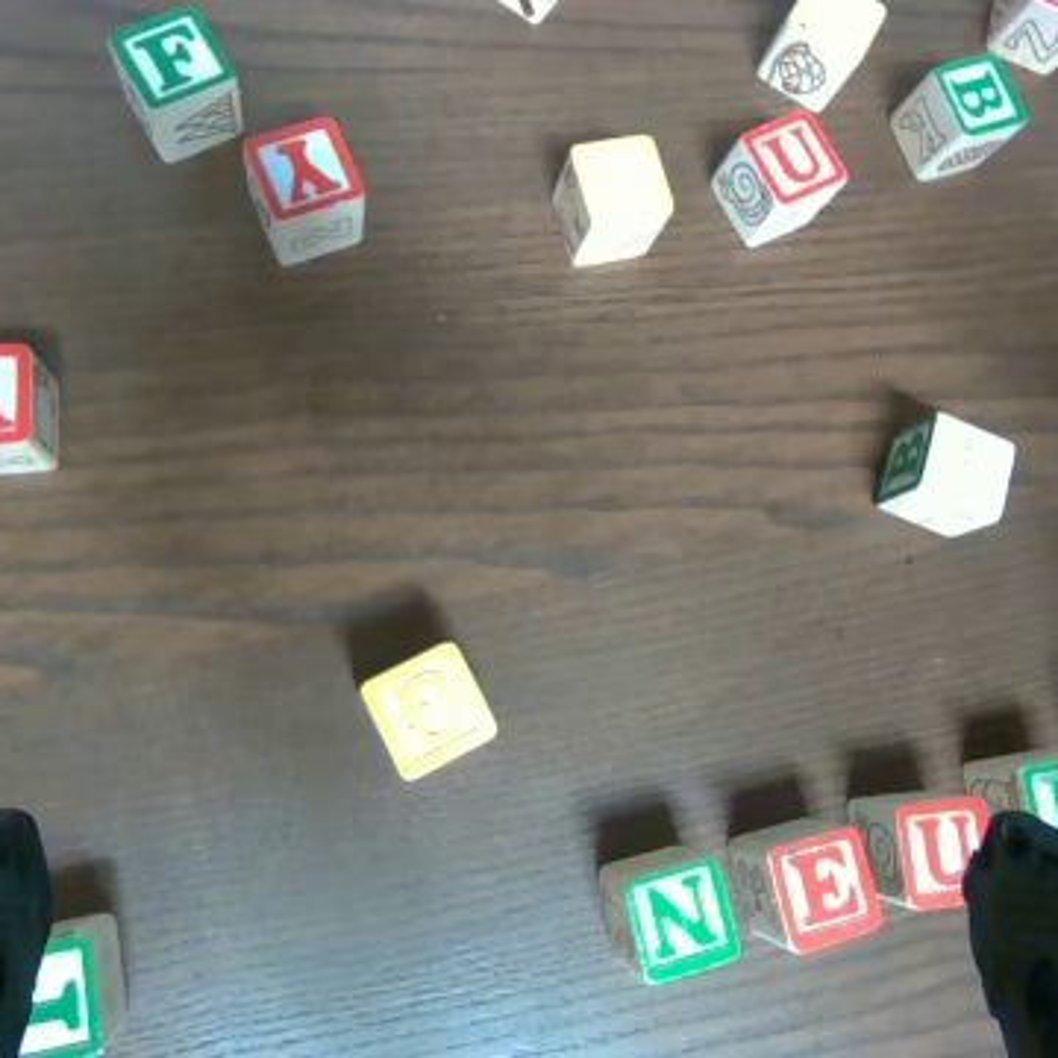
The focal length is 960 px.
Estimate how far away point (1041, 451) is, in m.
0.36
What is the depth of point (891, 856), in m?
0.29
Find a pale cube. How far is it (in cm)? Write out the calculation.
Position in the image: (953, 459)
Endpoints: (893, 454), (1007, 500)
Apparent size = √((1007 − 893)² + (500 − 454)²) = 123 px
Actual size ≈ 3.9 cm
Distance from the camera = focal length × actual size / apparent size = 960 × 3.9 / 123 = 30.4 cm
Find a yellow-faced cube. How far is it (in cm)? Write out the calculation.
Position in the image: (430, 715)
Endpoints: (380, 736), (477, 687)
Apparent size = √((477 − 380)² + (736 − 687)²) = 109 px
Actual size ≈ 3.0 cm
Distance from the camera = focal length × actual size / apparent size = 960 × 3.0 / 109 = 26.4 cm
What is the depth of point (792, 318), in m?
0.35
